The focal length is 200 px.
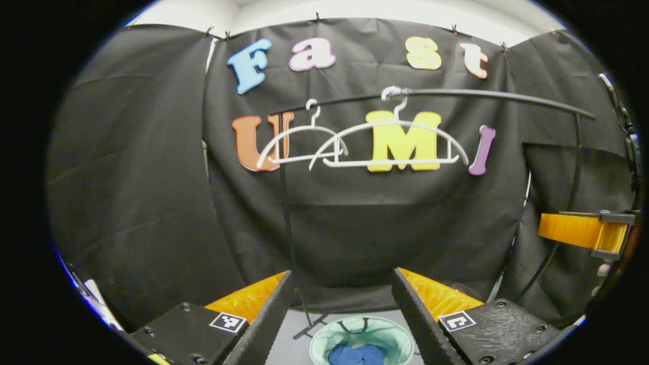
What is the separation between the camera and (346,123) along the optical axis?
0.801 meters

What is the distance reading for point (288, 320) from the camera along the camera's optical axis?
1028 millimetres

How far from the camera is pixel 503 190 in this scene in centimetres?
66.2

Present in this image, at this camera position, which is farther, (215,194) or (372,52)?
(215,194)

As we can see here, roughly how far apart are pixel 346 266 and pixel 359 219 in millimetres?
327

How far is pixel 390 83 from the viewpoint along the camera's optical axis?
0.721 m

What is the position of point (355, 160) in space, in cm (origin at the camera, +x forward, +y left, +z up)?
(82.0, -12.8, 10.4)

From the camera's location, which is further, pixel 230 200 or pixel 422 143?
pixel 230 200

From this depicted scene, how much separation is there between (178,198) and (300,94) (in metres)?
0.772

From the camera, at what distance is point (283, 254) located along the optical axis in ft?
3.523

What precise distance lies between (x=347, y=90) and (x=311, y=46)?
1.125 ft

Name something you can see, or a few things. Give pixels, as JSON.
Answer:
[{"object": "grey floor", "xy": [296, 349]}, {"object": "mint laundry hamper", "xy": [361, 352]}, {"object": "rail", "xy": [483, 95]}]

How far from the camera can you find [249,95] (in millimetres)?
842

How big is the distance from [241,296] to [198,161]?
96.3 cm

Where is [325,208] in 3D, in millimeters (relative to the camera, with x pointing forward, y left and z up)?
(914, -3, -137)

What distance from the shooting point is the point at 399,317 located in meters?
0.890

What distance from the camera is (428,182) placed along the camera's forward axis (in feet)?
2.506

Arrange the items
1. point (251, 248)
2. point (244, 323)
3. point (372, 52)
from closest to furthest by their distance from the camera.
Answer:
point (244, 323) → point (372, 52) → point (251, 248)
